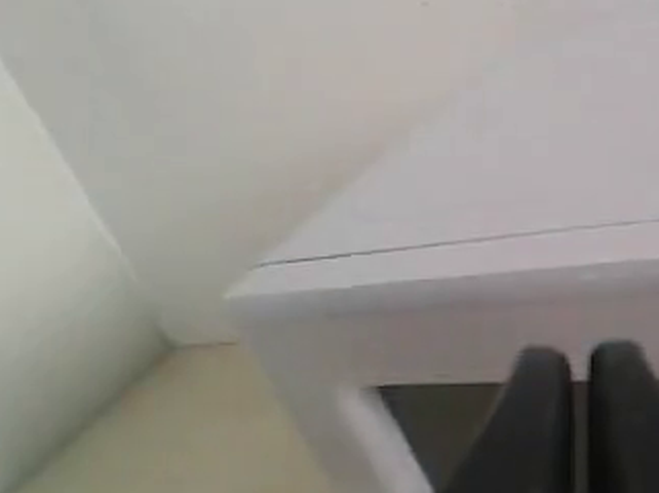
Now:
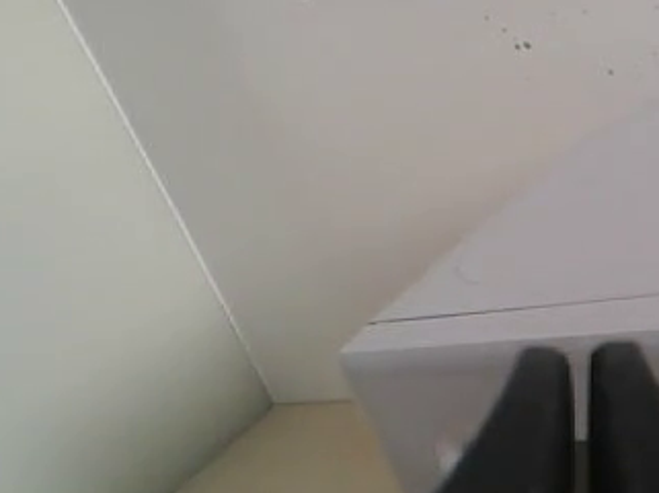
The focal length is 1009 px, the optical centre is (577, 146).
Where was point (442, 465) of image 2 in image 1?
[341, 414]
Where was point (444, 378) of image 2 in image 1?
[339, 326]
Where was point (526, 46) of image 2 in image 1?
out of view
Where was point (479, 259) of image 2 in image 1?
[374, 198]
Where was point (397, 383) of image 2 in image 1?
[288, 332]
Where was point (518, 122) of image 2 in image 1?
[415, 49]
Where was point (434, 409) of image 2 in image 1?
[329, 358]
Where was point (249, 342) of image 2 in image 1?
[139, 284]
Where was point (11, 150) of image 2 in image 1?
out of view
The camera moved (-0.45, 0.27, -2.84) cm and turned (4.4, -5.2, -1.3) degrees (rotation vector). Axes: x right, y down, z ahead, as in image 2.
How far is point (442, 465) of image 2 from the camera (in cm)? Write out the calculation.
Match in image 1: (341, 414)
Lens distortion: small
Corrected for the turn = (341, 414) rotated by (-4.4, 5.2, 1.3) degrees = (425, 489)
Shift in y = 489 - 465 = 24 px
Pixels from centre = 489 - 146 = 343 px
Depth = (focal length * move down - pixels from centre * move ahead) / shift = (1009 * 0.27 - 343 * (-2.84)) / 24 = (272.43 - (-974.12)) / 24 = 1246.55 / 24 = 51.9 cm
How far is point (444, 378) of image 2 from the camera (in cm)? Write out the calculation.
Match in image 1: (339, 326)
Lens distortion: small
Corrected for the turn = (339, 326) rotated by (-4.4, 5.2, 1.3) degrees = (426, 399)
Shift in y = 399 - 378 = 21 px
Pixels from centre = 399 - 146 = 253 px
Depth = (focal length * move down - pixels from centre * move ahead) / shift = (1009 * 0.27 - 253 * (-2.84)) / 21 = (272.43 - (-718.52)) / 21 = 990.95 / 21 = 47.2 cm
